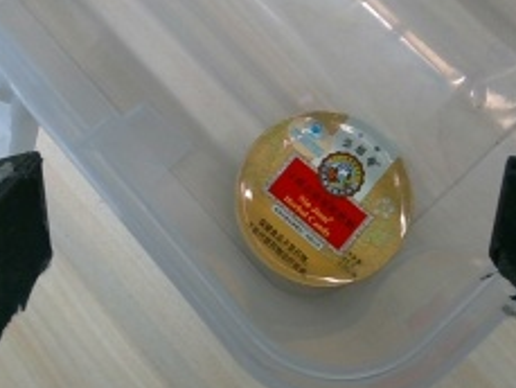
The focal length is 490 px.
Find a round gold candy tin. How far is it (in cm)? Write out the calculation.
Pixel: (323, 206)
Edges: (237, 199), (411, 199)
Apparent size = 411 - 237 = 174 px
Real size: about 6.7 cm
Distance from the camera = focal length * real size / apparent size = 490 * 6.7 / 174 = 18.9 cm
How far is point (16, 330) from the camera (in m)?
0.222
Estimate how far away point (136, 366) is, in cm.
21.7
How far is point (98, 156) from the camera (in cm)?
23.1
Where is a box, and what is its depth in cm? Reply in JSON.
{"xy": [149, 12], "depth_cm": 23.7}
